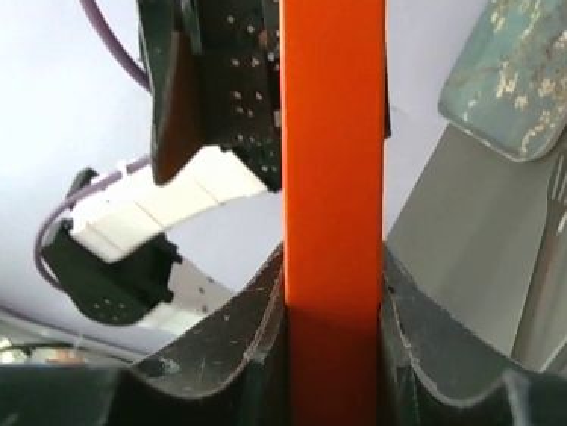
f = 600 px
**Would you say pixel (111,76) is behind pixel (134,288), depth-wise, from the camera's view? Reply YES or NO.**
YES

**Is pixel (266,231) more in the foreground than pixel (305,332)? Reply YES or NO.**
NO

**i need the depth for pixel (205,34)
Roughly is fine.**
311mm

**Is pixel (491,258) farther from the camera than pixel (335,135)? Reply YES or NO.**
YES

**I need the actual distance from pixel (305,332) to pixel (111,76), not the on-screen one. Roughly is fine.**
821mm

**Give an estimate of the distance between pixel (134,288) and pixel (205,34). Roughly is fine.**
301mm

